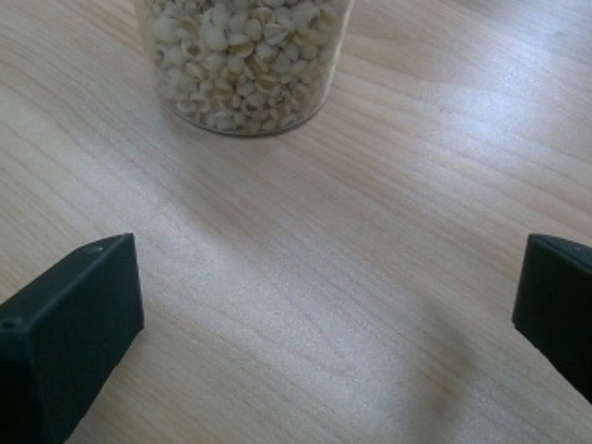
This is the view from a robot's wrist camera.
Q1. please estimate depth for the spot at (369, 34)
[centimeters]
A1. The camera is 17.3 centimeters from the spot at (369, 34).

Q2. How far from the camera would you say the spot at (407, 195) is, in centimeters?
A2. 13.4 centimeters.

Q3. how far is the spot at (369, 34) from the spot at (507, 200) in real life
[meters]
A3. roughly 0.091 meters

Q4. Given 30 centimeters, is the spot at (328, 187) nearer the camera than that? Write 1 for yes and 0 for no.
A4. 1

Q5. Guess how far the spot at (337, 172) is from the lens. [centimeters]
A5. 13.5 centimeters from the camera.

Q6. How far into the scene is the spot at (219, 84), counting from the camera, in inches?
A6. The depth is 4.7 inches.

